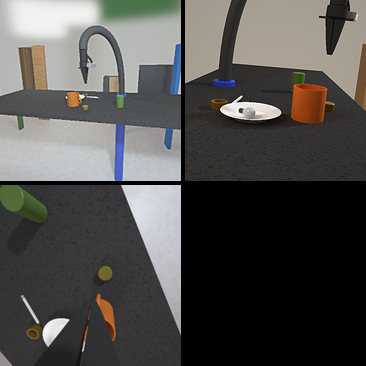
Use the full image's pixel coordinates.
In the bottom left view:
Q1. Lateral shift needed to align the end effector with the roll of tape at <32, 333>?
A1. 24.0 cm left

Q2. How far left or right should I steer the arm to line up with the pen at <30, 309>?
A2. 23.2 cm left

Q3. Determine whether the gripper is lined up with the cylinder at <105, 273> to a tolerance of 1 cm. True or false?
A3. false

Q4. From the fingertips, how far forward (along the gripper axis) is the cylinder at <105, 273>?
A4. 15.1 cm

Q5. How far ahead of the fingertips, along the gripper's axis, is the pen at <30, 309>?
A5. 17.8 cm

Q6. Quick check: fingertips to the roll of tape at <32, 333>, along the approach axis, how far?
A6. 17.6 cm

